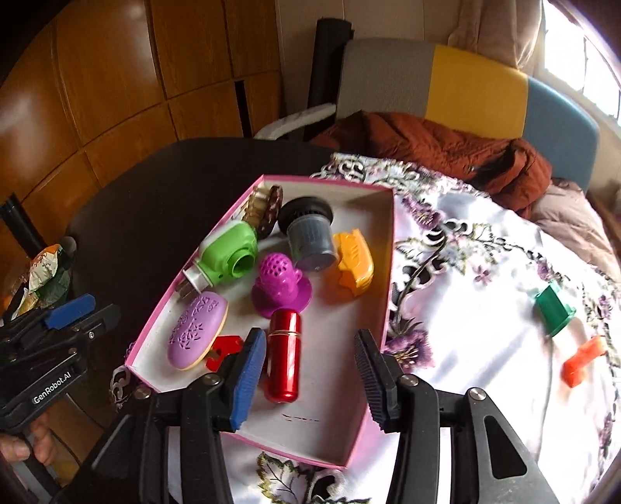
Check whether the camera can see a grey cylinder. yes
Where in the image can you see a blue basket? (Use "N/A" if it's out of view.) N/A
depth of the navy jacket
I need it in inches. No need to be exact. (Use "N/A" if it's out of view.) N/A
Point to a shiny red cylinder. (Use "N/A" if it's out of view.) (284, 355)
